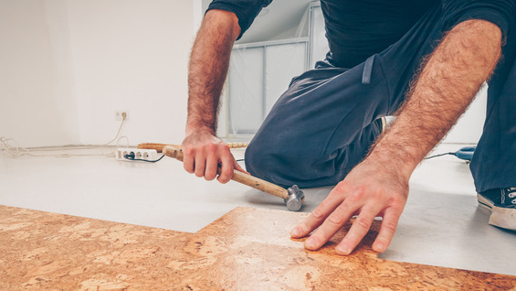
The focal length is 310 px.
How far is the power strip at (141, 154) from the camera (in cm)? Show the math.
Opposite edges: (115, 154), (161, 155)
True size ≈ 34.7 cm
Size in pixels = sqrt((161 - 115)^2 + (155 - 154)^2) = 46 px
Depth = focal length * true size / size in pixels = 310 * 34.7 / 46 = 233.8 cm
